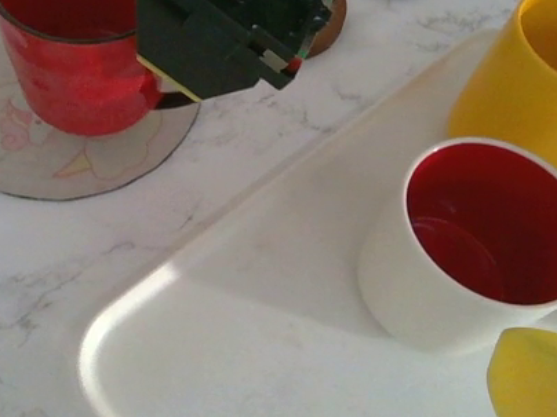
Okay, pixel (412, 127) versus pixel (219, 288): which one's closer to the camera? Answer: pixel (219, 288)
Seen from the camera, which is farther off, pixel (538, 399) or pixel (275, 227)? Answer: pixel (275, 227)
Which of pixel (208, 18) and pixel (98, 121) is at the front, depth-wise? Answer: pixel (208, 18)
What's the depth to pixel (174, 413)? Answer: 261 millimetres
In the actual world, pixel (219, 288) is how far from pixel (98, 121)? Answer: 112 millimetres
